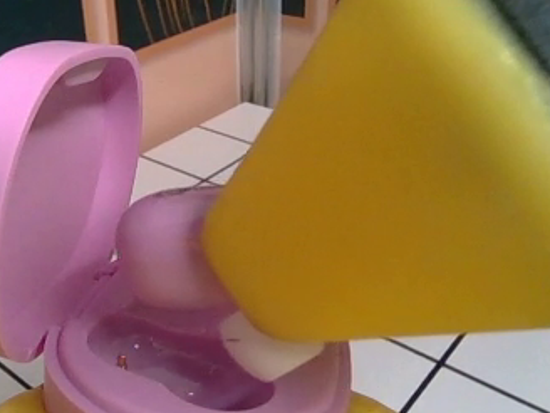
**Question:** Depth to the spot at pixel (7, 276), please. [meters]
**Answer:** around 0.081m

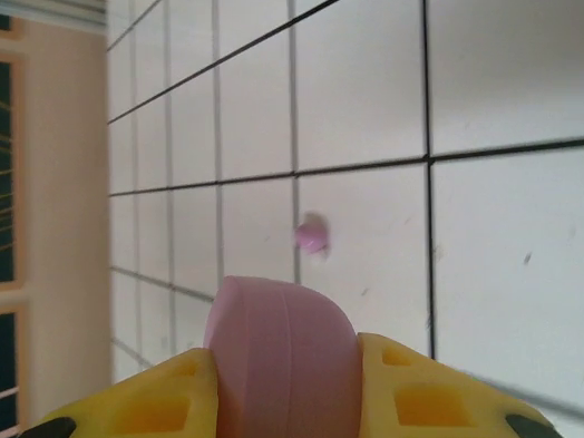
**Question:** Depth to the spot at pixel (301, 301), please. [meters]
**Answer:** around 0.094m

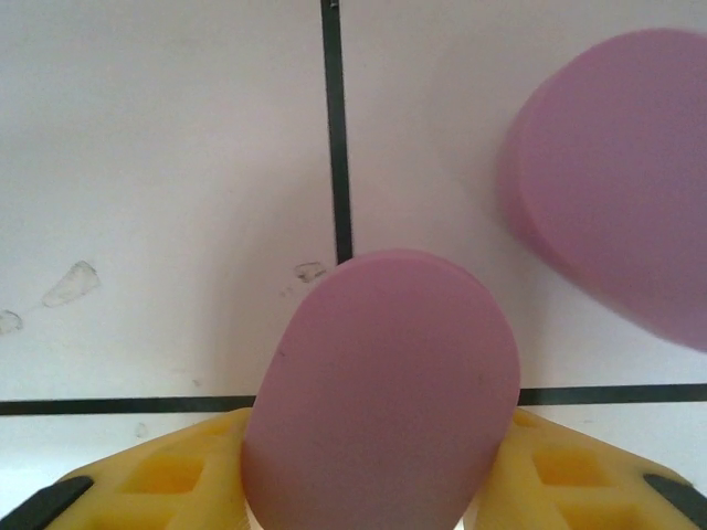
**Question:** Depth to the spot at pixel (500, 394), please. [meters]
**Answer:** around 0.077m

